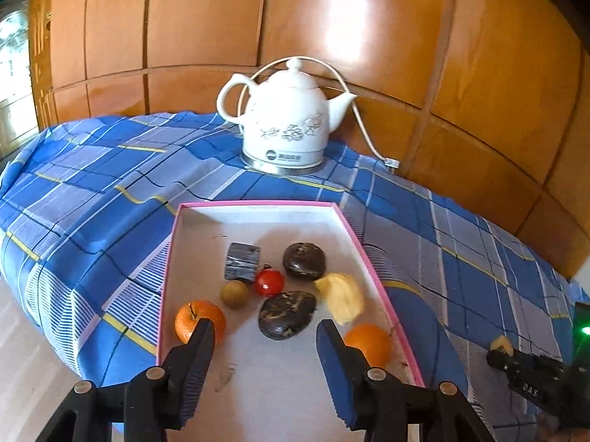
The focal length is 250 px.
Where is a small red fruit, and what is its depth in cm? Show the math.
Pixel: (270, 282)
Endpoints: (259, 293), (279, 271)
Apparent size = √((279 - 259)² + (293 - 271)²) = 30 px
True size ≈ 2.5 cm
Depth = focal length · true size / apparent size = 250 · 2.5 / 30 = 20.8 cm
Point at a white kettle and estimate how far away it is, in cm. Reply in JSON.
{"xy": [288, 120], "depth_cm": 34.3}
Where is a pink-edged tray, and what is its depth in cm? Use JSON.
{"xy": [265, 438], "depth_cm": 14.5}
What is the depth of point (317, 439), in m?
0.145
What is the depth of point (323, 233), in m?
0.300
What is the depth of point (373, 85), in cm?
40.4
